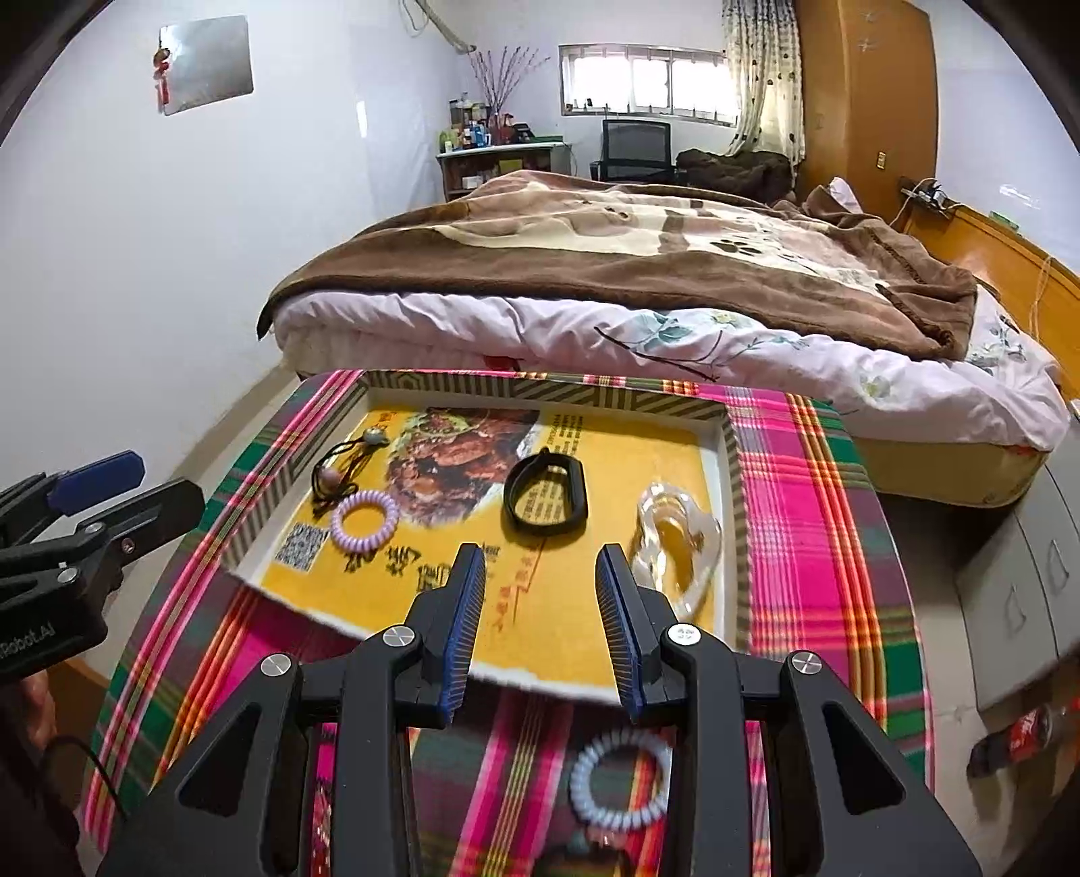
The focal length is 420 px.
Operator: Would the plaid cloth at pixel (827,577) need to be nudged right or left to be horizontally centred in the image?
Robot: left
Operator: The wide black looped wristband is the target. Which way does the plaid cloth at pixel (827,577) have to move in the image to reach it, right or left?
Robot: left
Operator: With an aperture of 40 millimeters, is the gripper wide enough for the wide black looped wristband? Write 1 for yes and 0 for no.
Robot: 0
